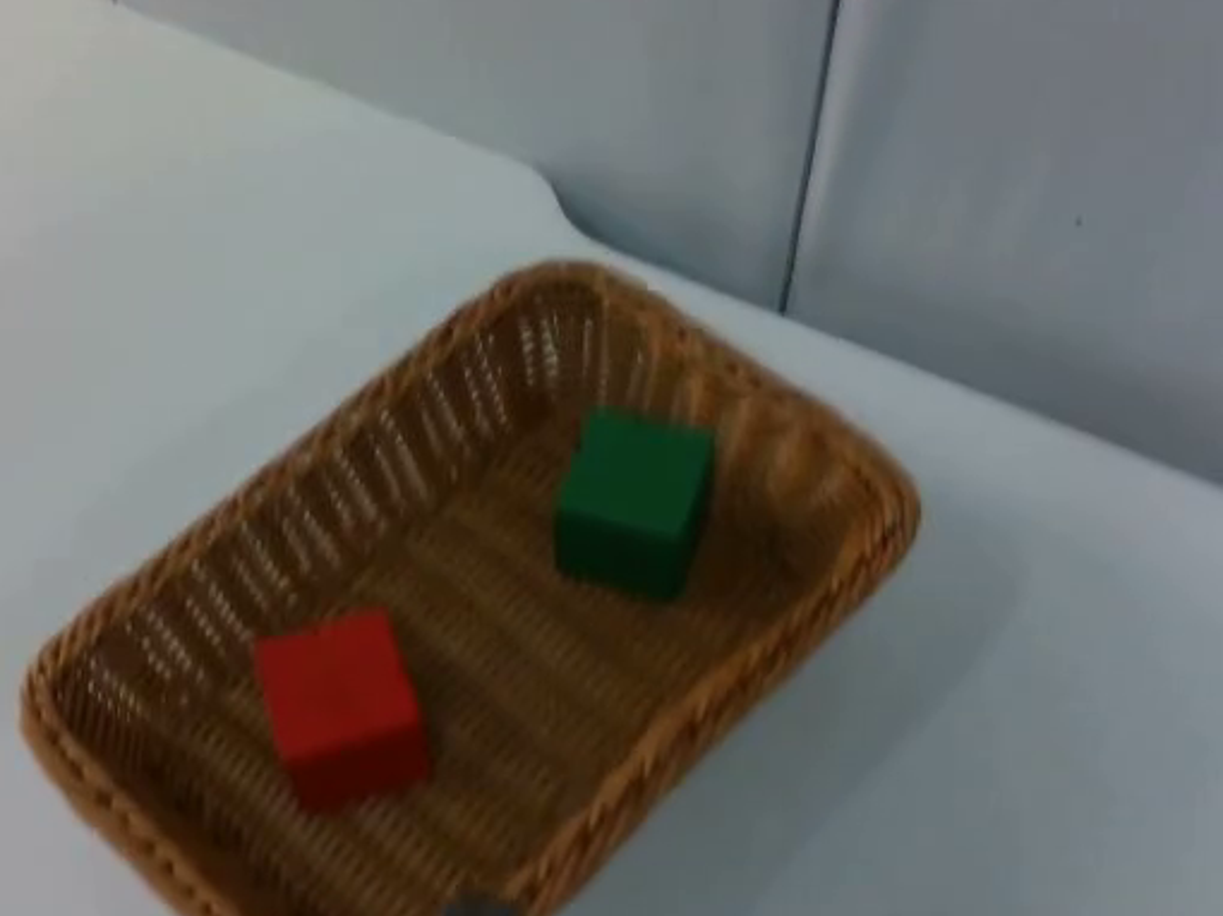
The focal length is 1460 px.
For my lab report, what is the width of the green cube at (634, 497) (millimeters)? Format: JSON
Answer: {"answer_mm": 53}
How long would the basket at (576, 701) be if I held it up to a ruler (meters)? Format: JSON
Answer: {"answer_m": 0.287}
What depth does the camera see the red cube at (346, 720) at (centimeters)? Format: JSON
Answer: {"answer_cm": 49.0}
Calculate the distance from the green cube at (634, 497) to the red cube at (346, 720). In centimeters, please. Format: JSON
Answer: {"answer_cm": 13.3}
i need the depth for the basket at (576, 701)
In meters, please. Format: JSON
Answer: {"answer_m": 0.543}
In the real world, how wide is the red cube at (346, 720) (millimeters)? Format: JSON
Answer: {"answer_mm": 48}
